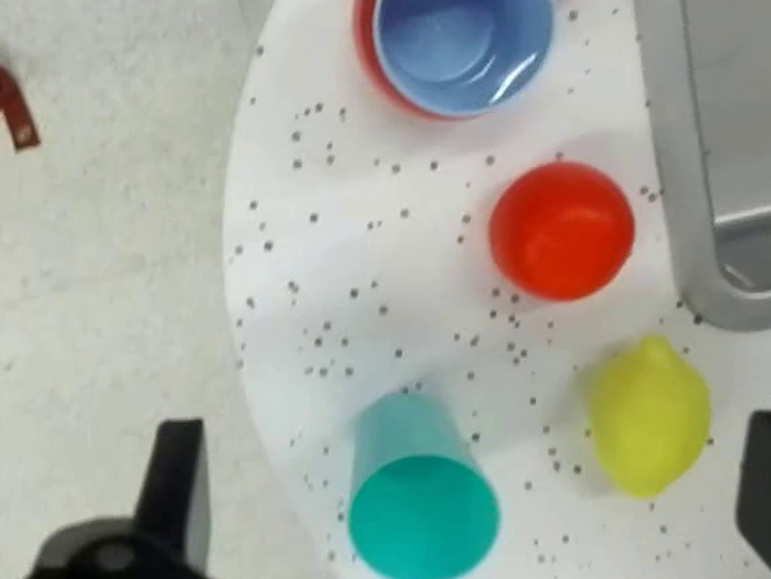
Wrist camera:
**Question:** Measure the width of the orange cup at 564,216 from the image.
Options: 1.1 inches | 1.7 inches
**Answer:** 1.7 inches

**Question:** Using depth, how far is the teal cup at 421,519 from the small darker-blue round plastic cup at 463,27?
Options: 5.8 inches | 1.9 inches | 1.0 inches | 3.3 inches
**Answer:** 5.8 inches

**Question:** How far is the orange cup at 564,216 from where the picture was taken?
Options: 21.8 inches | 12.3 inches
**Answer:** 12.3 inches

